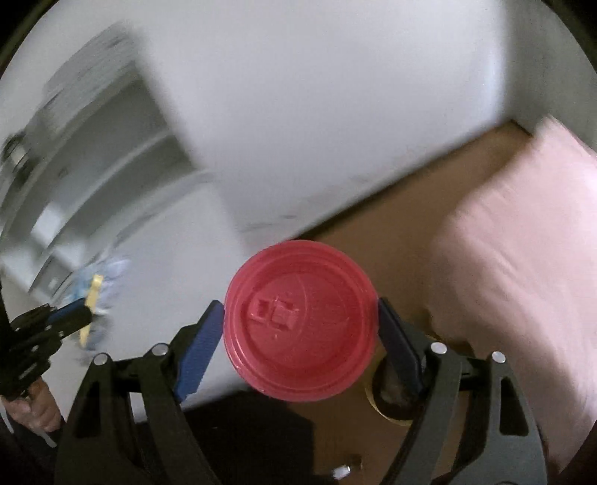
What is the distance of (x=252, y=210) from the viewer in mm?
850

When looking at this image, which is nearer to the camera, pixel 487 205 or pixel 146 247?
pixel 146 247

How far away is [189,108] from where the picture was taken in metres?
0.501

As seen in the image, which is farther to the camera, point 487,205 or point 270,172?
point 270,172

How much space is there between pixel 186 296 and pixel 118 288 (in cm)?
19.1

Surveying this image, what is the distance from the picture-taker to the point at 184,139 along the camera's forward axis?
417 millimetres

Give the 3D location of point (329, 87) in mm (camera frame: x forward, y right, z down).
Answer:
(652, 101, -544)

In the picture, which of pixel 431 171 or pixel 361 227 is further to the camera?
pixel 431 171

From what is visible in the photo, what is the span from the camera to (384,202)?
1.132m

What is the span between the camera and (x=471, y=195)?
3.298ft

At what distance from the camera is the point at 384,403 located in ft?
1.459

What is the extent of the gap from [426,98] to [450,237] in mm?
856

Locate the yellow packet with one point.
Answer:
(91,302)

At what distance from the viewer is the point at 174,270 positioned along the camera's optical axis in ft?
0.995

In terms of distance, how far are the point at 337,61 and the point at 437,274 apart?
0.739 meters

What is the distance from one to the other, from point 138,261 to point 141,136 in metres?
0.364

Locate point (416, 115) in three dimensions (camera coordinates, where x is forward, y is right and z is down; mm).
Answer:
(904, 577, -641)

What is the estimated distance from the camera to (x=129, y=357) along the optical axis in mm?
227

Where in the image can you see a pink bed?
[522,261]

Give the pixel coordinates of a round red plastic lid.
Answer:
(300, 321)
